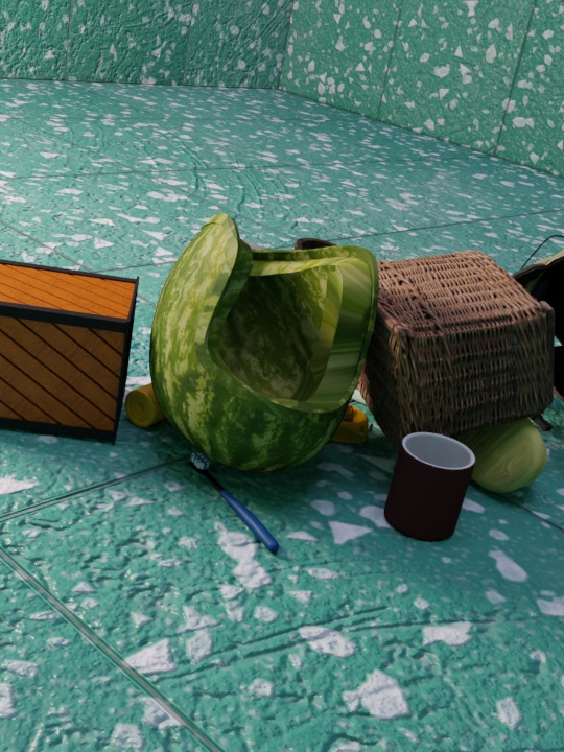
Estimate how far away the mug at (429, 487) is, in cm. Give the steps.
Edge pixels: (443, 435), (412, 537)
Real span across the view ≈ 10.8 cm
Span in pixels = √((443 − 412)² + (537 − 435)²) = 107 px
Focal length ≈ 960 px
Depth = focal length × real span / span in pixels = 960 × 10.8 / 107 = 96.9 cm
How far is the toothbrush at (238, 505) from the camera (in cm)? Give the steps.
Edge pixels: (192, 453), (278, 551)
Real span across the view ≈ 12.6 cm
Span in pixels = √((278 − 192)² + (551 − 453)²) = 130 px
Depth = focal length × real span / span in pixels = 960 × 12.6 / 130 = 93.0 cm
